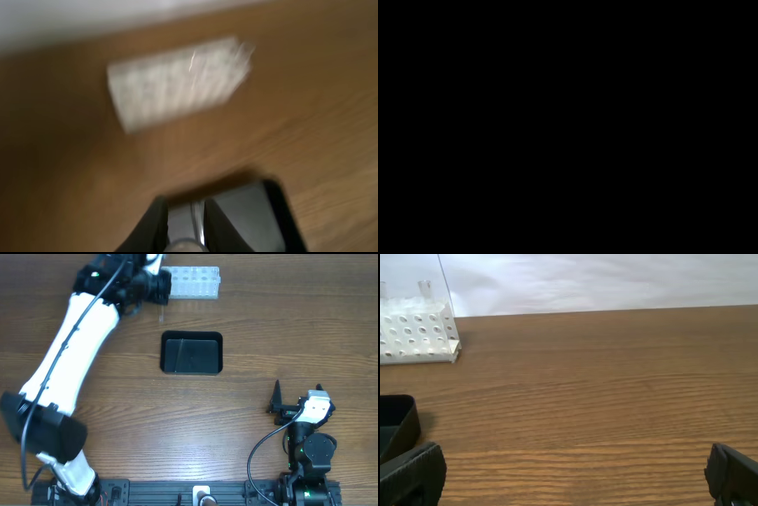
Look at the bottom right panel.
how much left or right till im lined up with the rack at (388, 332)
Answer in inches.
11.3 in left.
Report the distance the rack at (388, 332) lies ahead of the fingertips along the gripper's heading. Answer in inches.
~12.4 in.
